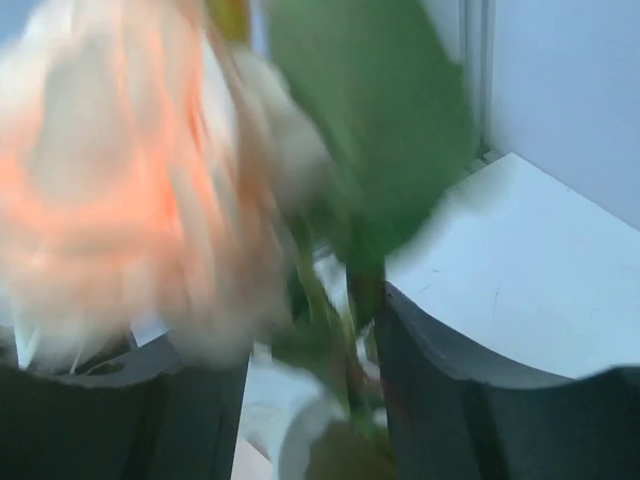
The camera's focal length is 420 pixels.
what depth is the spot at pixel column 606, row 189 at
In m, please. 0.476 metres
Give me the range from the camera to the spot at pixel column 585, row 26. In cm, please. 39.1 centimetres
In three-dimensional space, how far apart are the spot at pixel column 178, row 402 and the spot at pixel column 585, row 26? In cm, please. 48.1 centimetres
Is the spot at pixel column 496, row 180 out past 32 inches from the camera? no
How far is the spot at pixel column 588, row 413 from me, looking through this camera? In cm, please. 3.8 centimetres
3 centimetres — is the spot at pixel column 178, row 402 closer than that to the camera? no
